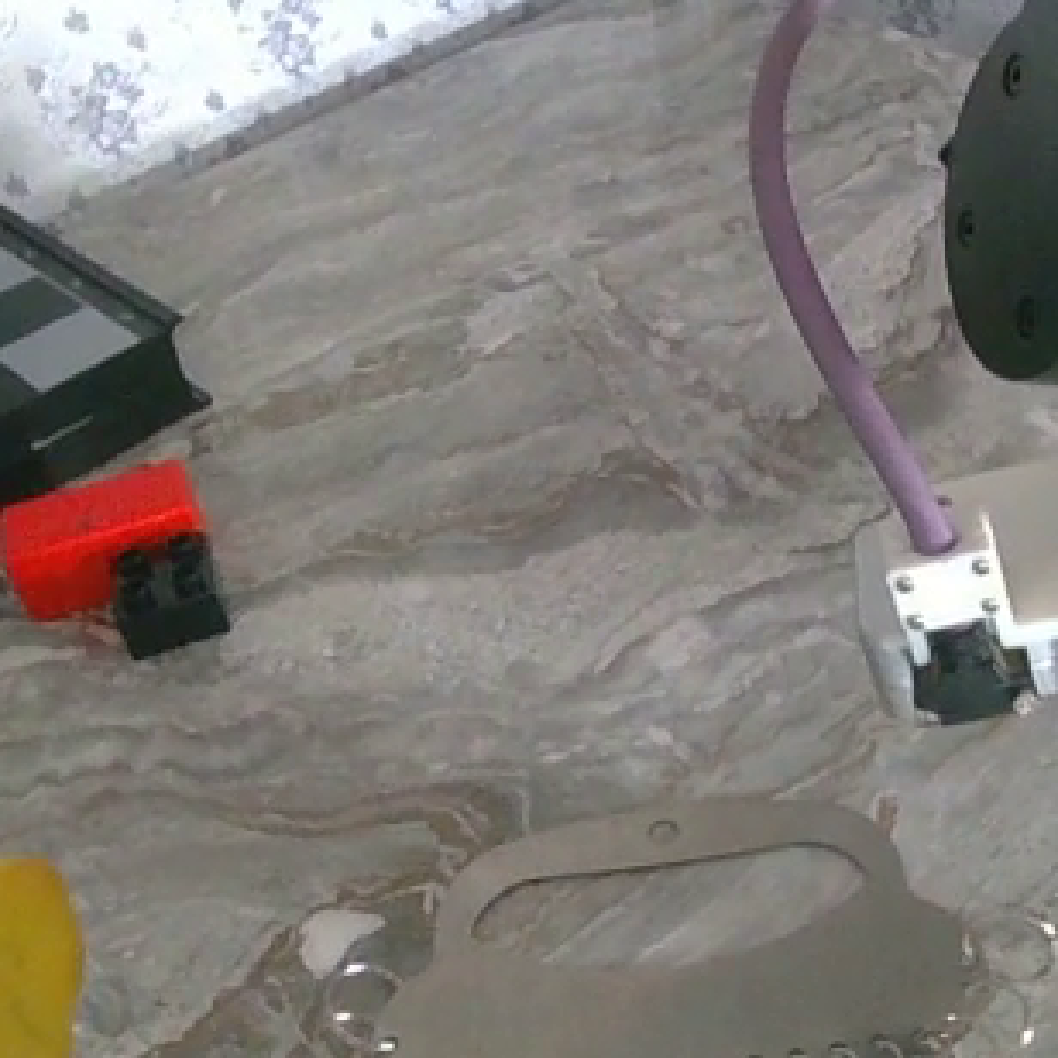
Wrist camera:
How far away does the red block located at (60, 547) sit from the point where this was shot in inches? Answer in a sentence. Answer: Seen from the camera, the red block located at (60, 547) lies at a depth of 17.1 in.
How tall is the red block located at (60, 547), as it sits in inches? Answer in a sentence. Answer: As it sits, the red block located at (60, 547) is 1.2 in tall.
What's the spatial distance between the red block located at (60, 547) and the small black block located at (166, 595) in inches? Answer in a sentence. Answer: Between the red block located at (60, 547) and the small black block located at (166, 595), the distance is 1.6 in.
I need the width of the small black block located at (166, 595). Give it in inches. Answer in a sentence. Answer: To fit around the small black block located at (166, 595), the fingers should spread 1.2 in.
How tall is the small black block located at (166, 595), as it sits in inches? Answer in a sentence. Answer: As it sits, the small black block located at (166, 595) is 0.9 in tall.
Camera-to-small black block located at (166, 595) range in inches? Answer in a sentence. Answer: Looking through the camera, the small black block located at (166, 595) is about 17.0 in away.
